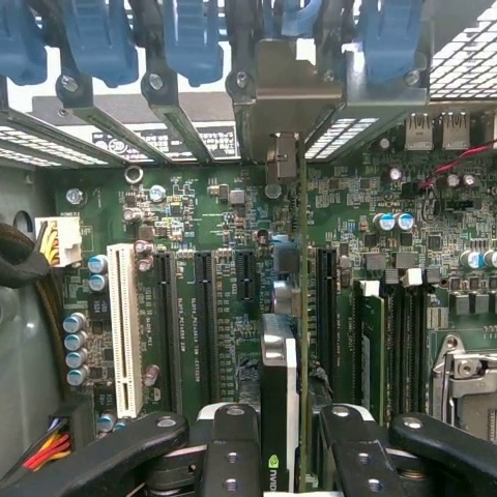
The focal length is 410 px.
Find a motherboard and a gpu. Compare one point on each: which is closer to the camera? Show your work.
Motherboard: at (241, 222), depth ≈ 20.8 cm
Gpu: at (279, 398), depth ≈ 13.1 cm
Compare the depths: 13.1 < 20.8
Closer: gpu
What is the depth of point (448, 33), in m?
0.097
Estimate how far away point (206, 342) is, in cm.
21.1
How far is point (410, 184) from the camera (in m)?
0.206
